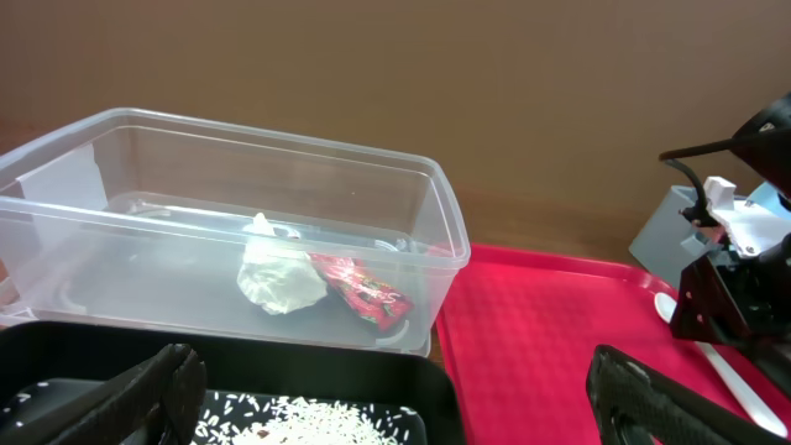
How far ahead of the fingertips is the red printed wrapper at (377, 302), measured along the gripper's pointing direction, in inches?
6 inches
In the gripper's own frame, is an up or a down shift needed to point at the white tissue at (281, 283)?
down
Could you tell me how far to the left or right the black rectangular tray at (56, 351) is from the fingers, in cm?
left by 21 centimeters
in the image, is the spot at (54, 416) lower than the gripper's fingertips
yes
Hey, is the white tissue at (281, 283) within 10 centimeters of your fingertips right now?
no
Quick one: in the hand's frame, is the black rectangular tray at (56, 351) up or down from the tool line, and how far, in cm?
down by 10 centimeters
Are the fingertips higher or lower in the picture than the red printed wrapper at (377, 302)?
lower
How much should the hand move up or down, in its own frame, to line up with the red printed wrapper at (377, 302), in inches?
down by 4 inches
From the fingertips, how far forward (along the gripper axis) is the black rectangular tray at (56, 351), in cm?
11 centimeters
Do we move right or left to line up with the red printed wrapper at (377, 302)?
left
